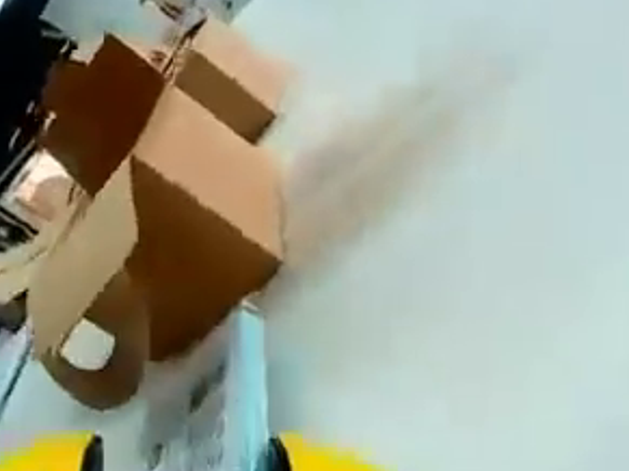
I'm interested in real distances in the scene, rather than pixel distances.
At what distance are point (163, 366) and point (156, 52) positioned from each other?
10.38 inches

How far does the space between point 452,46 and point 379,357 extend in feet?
0.50

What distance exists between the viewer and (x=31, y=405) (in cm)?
38.8

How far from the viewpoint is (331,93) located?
0.28 m

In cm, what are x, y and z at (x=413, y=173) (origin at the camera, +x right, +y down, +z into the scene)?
(4.0, -2.4, 17.6)

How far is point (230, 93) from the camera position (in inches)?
12.55

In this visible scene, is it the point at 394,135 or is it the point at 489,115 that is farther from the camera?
the point at 394,135

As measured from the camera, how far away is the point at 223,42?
338 millimetres

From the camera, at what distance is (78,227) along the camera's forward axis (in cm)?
17.1

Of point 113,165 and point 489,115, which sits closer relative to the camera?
point 489,115

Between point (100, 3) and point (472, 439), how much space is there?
5.70 metres

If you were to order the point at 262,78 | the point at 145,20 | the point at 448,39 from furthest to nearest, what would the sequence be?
the point at 145,20 > the point at 262,78 > the point at 448,39

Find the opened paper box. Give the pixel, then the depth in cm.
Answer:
(169, 234), 18.4 cm

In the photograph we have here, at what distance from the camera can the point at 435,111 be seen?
188 mm

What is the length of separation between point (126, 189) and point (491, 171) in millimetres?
129

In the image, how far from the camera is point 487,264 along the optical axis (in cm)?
12.7

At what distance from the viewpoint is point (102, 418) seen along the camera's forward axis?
0.25 meters

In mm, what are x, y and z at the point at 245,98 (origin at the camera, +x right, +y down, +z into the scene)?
(-48, -101, 322)
